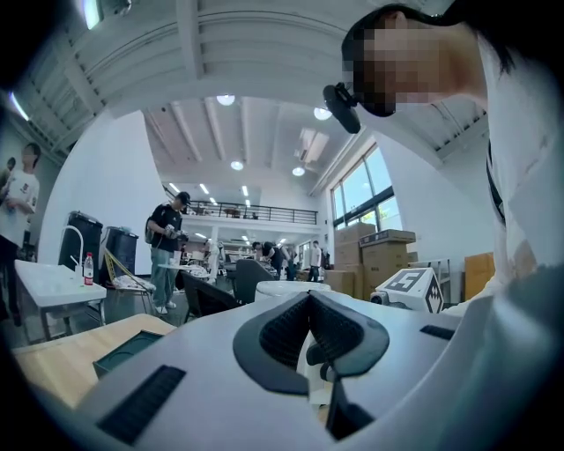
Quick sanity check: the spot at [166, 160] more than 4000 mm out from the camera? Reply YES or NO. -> YES
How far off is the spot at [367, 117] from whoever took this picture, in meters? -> 1.126 m, roughly.
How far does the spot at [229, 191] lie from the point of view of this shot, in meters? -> It's about 6.349 m away.
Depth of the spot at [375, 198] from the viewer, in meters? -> Depth: 3.534 m.
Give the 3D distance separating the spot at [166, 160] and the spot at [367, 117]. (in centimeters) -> Somewhere around 828.1 cm.
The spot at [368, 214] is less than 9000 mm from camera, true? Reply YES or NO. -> YES
